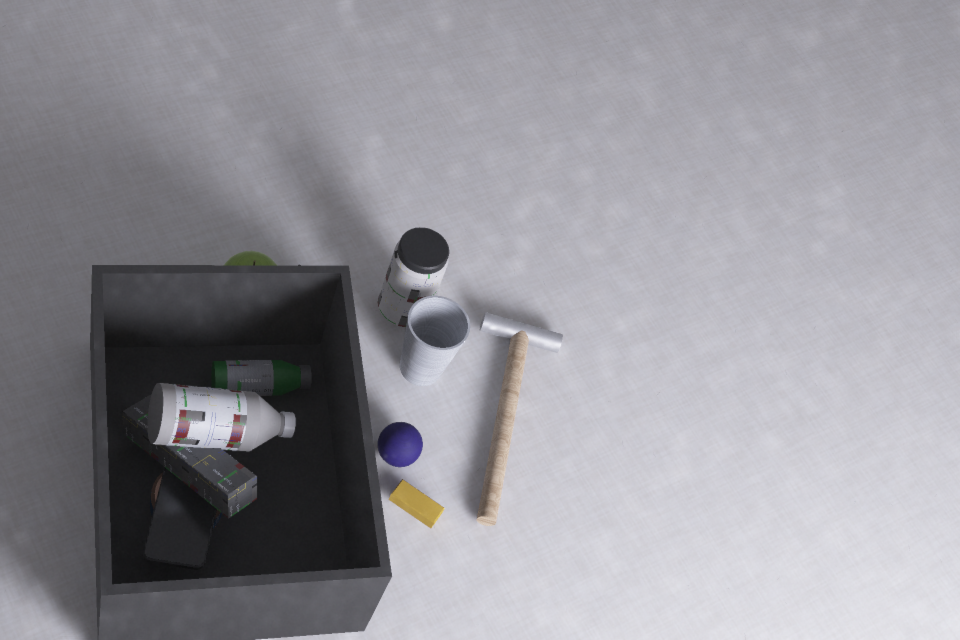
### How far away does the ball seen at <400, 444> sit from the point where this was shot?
1.70 metres

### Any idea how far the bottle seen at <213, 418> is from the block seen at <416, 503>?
0.29 metres

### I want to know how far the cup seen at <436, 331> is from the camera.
1.81 metres

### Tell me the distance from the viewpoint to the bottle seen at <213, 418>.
1.56 metres

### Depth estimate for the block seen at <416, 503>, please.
1.70 metres

